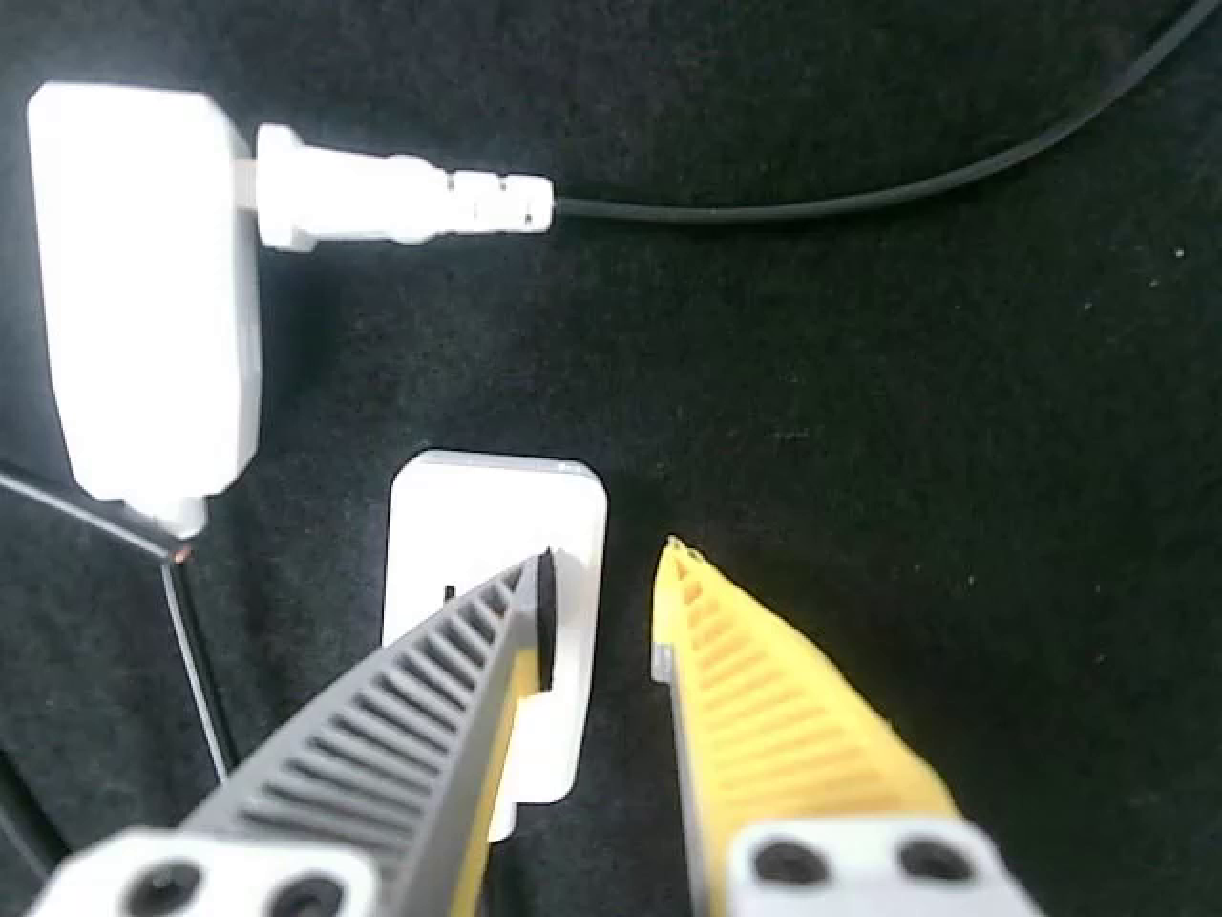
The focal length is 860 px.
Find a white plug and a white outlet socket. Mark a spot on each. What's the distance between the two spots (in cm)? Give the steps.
White plug: pixel (400, 197), depth ≈ 11.7 cm
White outlet socket: pixel (485, 524), depth ≈ 12.9 cm
Gap in the image plane ≈ 4.6 cm
Depth gap = 12.9 − 11.7 = 1.2 cm
Total distance = √(gap in the image plane² + depth gap²) = √(4.6² + 1.2²) = 4.8 cm
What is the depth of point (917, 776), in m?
0.087
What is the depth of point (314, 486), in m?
0.129
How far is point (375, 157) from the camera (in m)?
0.119
